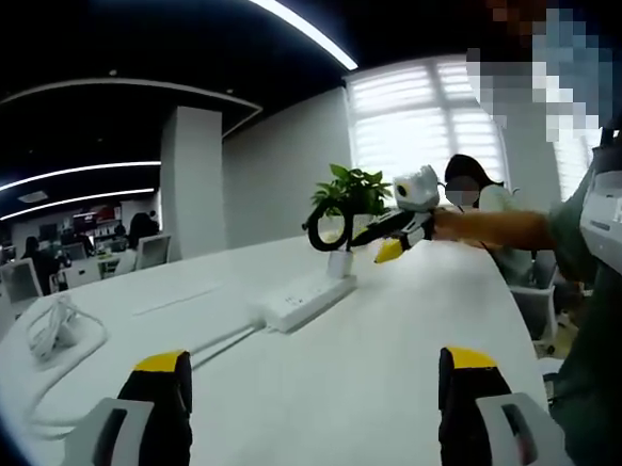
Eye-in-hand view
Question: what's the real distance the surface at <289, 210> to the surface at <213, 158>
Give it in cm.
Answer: 140 cm

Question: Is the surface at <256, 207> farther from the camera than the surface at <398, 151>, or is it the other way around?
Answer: the surface at <256, 207>

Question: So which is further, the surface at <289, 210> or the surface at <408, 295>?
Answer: the surface at <289, 210>

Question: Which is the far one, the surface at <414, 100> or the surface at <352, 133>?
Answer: the surface at <352, 133>

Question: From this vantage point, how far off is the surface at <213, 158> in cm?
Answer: 299 cm

